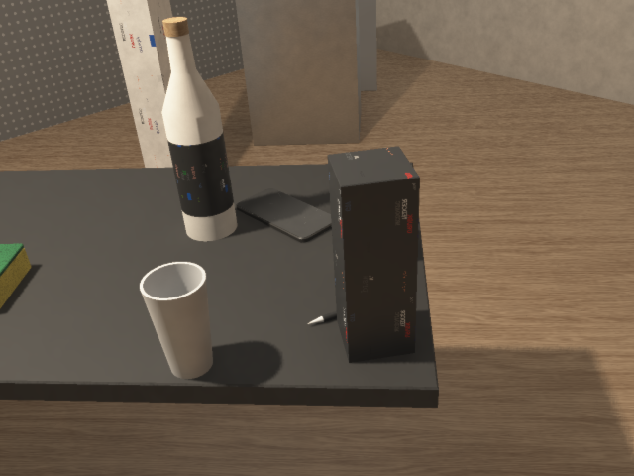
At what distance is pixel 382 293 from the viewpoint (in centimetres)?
61.8

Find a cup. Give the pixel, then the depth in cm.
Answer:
(180, 315), 60.2 cm

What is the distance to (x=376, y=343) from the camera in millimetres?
652

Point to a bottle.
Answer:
(196, 143)

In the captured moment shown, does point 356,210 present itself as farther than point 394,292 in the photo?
No

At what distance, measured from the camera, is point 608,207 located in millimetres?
2232

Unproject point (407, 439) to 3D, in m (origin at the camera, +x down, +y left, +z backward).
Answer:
(0.463, -0.208, -1.415)

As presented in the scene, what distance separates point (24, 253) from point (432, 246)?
1.477 meters

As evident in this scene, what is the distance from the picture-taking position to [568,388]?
59.70 inches

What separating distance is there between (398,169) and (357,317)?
16.0 cm

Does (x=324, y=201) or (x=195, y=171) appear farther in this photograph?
(x=324, y=201)

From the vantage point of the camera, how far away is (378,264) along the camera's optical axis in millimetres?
599

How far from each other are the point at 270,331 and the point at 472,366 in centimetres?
102.2

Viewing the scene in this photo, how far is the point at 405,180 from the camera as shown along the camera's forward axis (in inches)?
21.86

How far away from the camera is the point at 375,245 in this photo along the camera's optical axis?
58.7 centimetres

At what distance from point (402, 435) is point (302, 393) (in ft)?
2.833

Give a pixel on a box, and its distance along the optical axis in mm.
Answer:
(374, 251), 590 mm

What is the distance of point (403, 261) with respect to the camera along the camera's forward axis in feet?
1.973

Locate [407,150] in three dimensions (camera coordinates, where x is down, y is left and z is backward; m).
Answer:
(-0.393, -0.406, -2.763)

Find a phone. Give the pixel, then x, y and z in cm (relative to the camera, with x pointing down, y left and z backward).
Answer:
(286, 214), at (-3.5, 4.5, -92.6)

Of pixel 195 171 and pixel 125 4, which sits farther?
pixel 125 4
